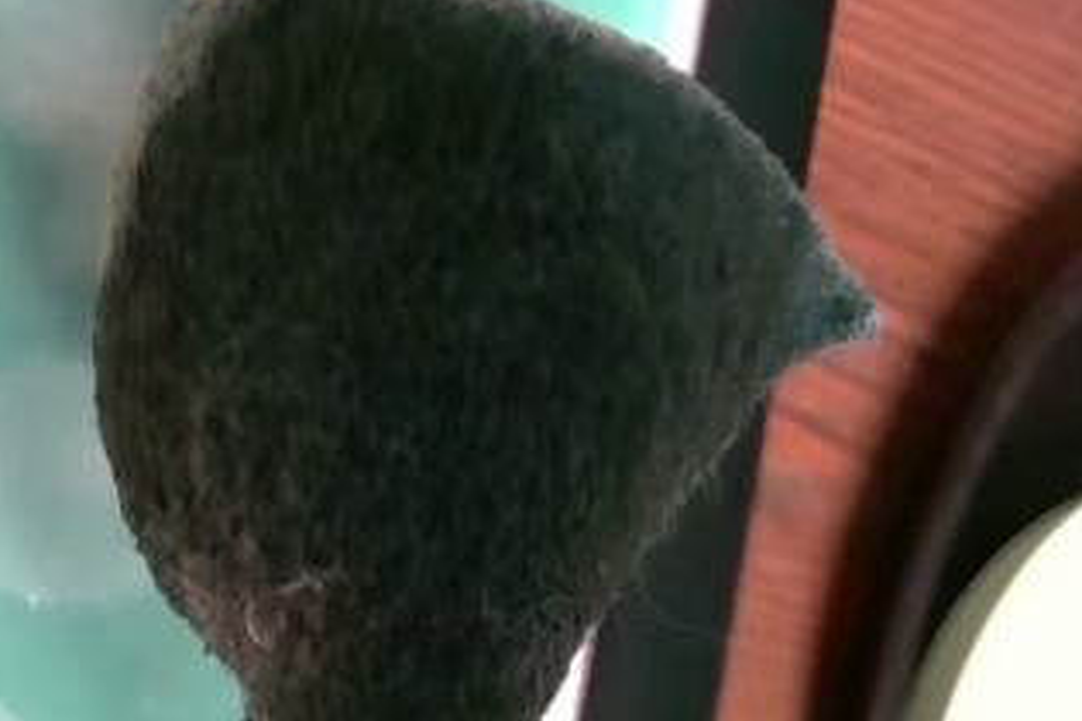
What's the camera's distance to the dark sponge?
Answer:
Around 7.0cm.
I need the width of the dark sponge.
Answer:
Around 4.1cm.
